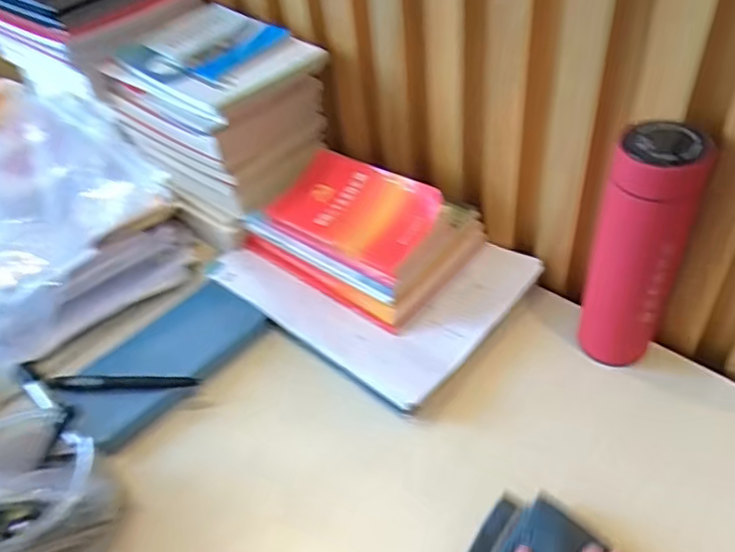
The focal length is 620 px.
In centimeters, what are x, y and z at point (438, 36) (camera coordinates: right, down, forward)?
(6.5, -22.0, 57.5)

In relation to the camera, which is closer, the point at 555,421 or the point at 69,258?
the point at 555,421

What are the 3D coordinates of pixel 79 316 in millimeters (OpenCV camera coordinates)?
(-309, 44, 669)

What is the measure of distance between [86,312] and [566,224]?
508mm

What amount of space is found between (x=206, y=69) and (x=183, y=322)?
27.2 cm

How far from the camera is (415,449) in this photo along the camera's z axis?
0.550 meters

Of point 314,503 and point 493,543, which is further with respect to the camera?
point 314,503

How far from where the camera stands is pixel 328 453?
21.72 inches

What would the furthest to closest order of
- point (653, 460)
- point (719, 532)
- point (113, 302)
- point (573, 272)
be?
point (113, 302)
point (573, 272)
point (653, 460)
point (719, 532)

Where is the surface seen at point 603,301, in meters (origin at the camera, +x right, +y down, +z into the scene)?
(0.207, 0.022, 0.547)

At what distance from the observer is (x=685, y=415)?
0.527m

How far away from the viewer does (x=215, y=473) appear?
0.545 metres

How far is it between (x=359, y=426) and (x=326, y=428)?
0.099 feet

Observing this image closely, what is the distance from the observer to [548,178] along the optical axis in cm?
58.0

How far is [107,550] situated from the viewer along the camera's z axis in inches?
20.02

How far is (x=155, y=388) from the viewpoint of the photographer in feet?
1.941

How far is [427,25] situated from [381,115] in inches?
5.10

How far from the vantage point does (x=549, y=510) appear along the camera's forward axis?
0.470 metres

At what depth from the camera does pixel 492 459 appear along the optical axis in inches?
21.21

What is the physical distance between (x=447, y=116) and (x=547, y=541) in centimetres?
39.5

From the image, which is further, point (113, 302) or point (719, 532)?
point (113, 302)

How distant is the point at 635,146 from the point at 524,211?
0.637ft

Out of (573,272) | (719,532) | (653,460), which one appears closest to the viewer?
(719,532)
